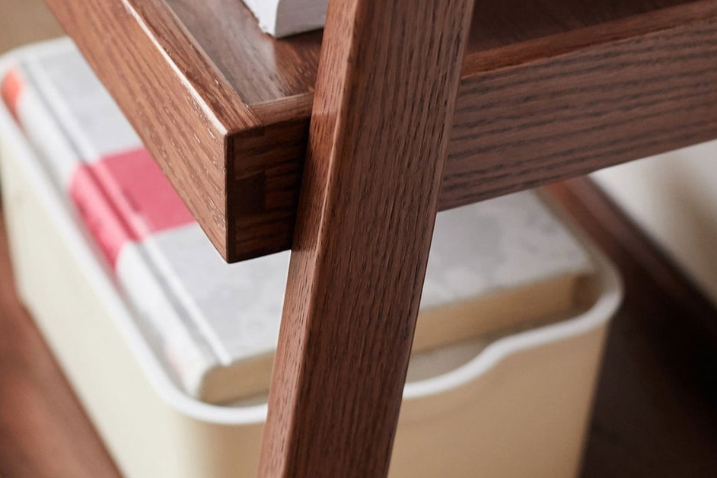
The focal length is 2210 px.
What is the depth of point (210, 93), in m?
0.75
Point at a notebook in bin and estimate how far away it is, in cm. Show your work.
Position in the image: (250, 294)
Edges: (7, 106), (566, 312)
Span in the image = √((566 - 7)² + (312 - 106)²) = 596 px
Physical span ≈ 26.4 cm
Distance from the camera = focal length × physical span / span in the image = 2210 × 26.4 / 596 = 97.9 cm
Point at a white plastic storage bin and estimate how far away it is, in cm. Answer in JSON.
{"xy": [211, 454], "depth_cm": 93.5}
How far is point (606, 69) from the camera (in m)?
0.77
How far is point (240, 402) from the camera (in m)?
0.94
